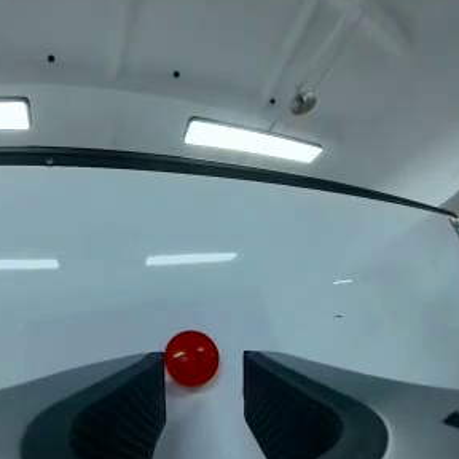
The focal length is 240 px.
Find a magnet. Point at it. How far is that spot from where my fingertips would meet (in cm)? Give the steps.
Where the fingertips would meet: at (233, 343), depth ≈ 11.0 cm
Magnet: at (190, 360), depth ≈ 11.7 cm
Forward = object depth − fingertip depth = 11.7 − 11.0 = 0.7 cm
Right of the fingertips ≈ -2.2 cm
Down from the fingertips ≈ 1.4 cm
Total distance = √(forward² + right² + down²) = √(0.7² + (-2.2)² + 1.4²) = 2.7 cm
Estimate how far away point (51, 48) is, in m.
1.428
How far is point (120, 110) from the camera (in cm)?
196.1
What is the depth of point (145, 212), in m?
0.171
